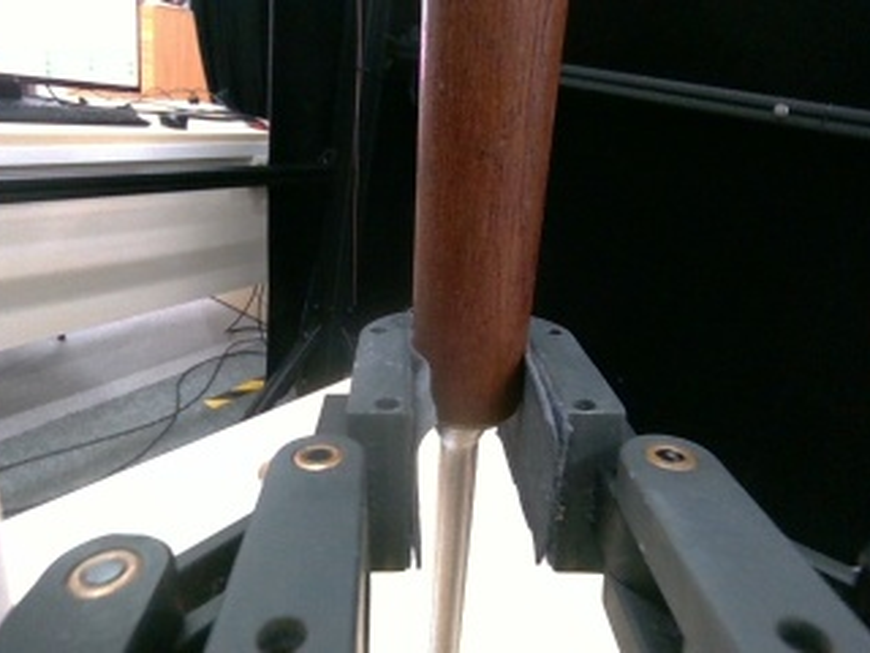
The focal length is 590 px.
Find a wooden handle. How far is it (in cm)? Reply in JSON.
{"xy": [490, 44], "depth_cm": 7.4}
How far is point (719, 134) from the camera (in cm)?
100.5
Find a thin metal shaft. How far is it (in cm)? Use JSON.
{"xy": [458, 439], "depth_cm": 10.1}
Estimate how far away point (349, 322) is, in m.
1.62
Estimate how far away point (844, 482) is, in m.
1.03
